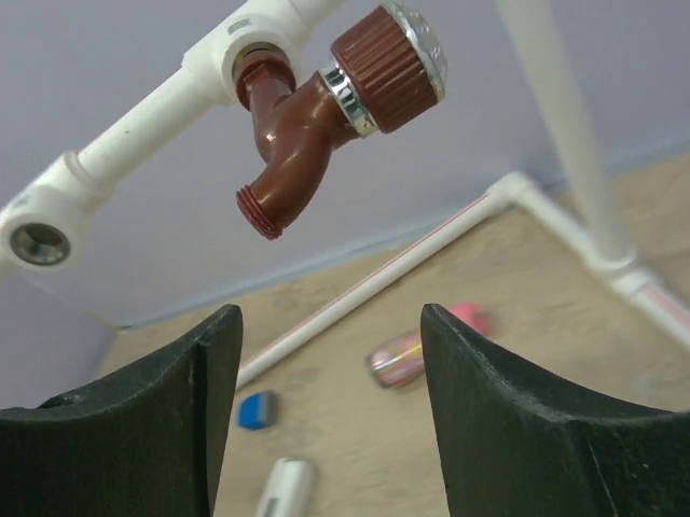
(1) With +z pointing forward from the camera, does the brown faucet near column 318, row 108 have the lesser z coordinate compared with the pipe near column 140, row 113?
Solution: Yes.
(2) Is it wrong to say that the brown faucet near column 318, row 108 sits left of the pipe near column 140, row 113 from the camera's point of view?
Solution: Yes.
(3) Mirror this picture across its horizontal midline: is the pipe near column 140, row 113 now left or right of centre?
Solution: Left.
